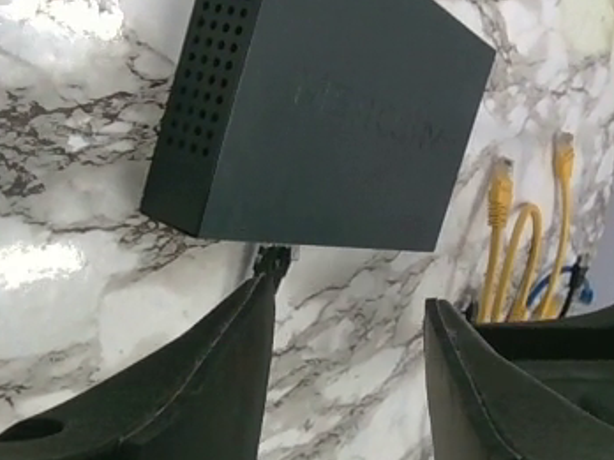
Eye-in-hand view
Measured point to point, the spot at pixel <420, 11> and the switch at <321, 103> are 0.061 m apart.
The switch at <321, 103> is at a depth of 0.223 m.
The spot at pixel <371, 178> appears at a camera distance of 0.260 m.
